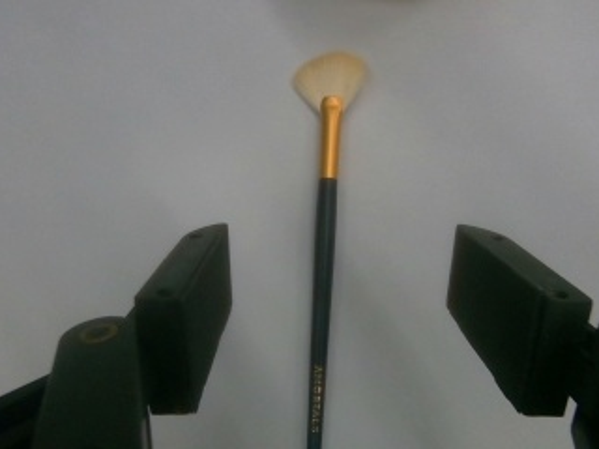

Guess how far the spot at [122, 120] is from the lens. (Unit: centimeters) 16.9 cm.
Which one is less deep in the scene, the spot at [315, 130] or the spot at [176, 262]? The spot at [176, 262].
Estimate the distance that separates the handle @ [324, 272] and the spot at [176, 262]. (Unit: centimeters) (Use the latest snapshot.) 8.3 cm.
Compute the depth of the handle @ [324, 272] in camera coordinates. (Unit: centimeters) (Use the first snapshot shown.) 15.6 cm.
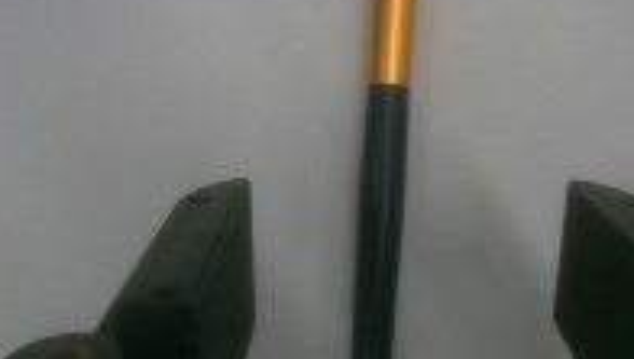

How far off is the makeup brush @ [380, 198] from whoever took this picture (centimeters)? 12.4 cm.
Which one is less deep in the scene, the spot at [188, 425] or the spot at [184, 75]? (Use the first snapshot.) The spot at [188, 425].
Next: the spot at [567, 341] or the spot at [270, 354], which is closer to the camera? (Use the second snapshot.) The spot at [567, 341].
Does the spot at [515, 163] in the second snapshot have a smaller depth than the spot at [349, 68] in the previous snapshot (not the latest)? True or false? True.
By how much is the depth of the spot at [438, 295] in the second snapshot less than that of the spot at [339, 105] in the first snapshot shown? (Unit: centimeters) 4.0 cm.
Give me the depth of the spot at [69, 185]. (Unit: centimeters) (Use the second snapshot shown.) 13.2 cm.
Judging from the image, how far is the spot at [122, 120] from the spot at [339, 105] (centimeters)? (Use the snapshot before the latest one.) 9.0 cm.
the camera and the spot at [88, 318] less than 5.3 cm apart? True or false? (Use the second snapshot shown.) False.
